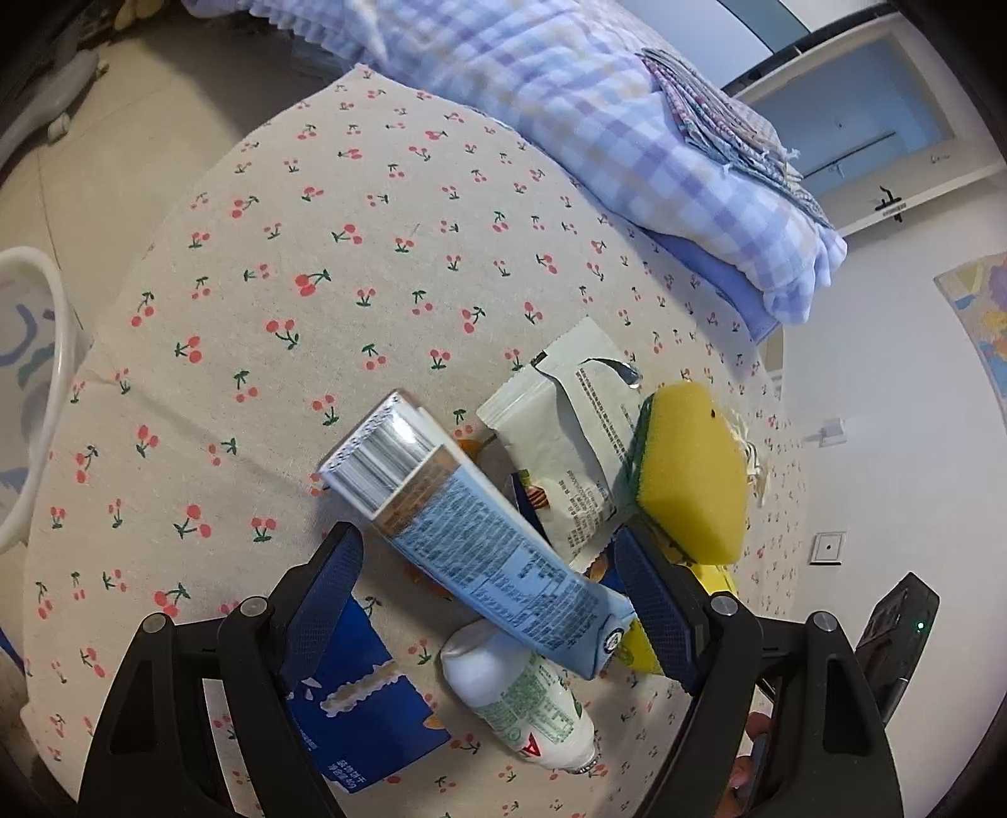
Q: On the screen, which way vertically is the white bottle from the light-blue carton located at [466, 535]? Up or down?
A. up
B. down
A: B
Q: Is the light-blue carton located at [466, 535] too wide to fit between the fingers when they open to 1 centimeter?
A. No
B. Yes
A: B
